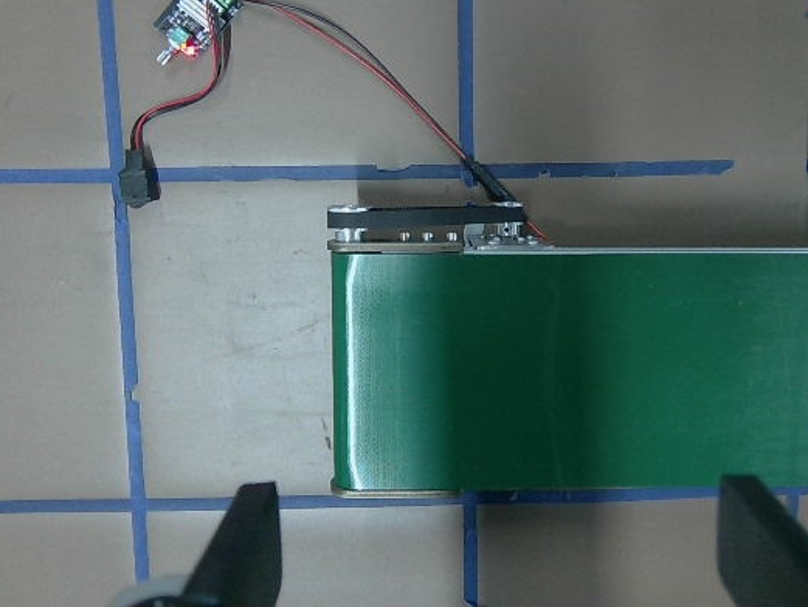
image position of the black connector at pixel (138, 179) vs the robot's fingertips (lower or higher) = higher
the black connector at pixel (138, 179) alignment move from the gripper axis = 21.2 cm to the left and 6.0 cm up
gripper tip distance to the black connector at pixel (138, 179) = 39.0 cm
